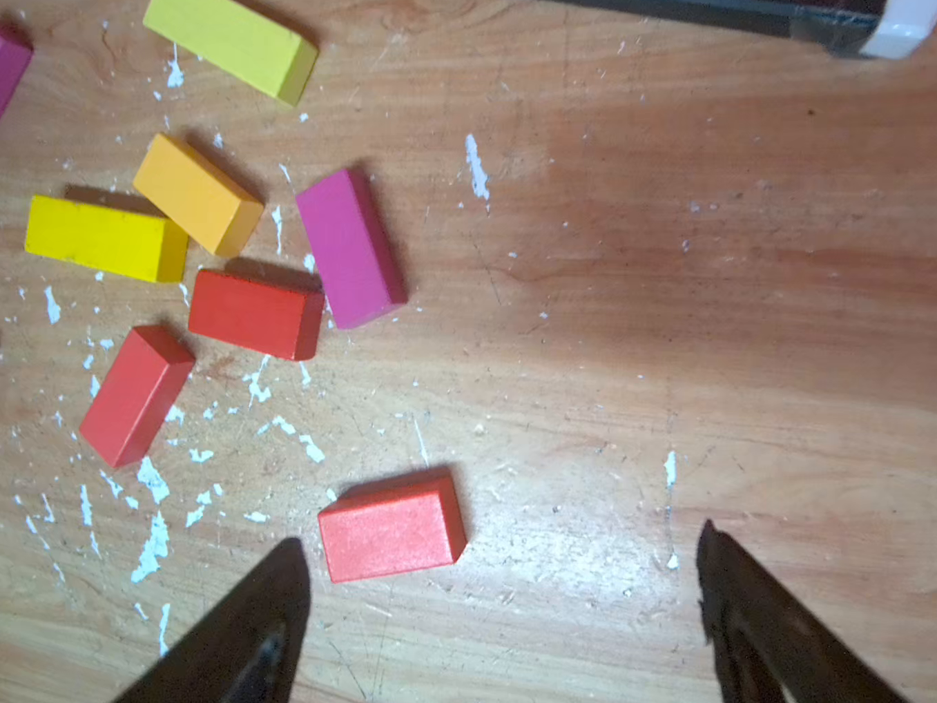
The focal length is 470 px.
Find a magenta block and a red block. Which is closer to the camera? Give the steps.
Magenta block: pixel (345, 232), depth: about 20.1 cm
Red block: pixel (152, 367), depth: about 22.3 cm
Compare the depths: 20.1 < 22.3
Closer: magenta block
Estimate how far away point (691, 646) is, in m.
0.178
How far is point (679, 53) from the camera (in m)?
0.186
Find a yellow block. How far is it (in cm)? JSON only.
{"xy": [192, 16], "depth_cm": 22.2}
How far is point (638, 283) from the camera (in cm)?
18.7
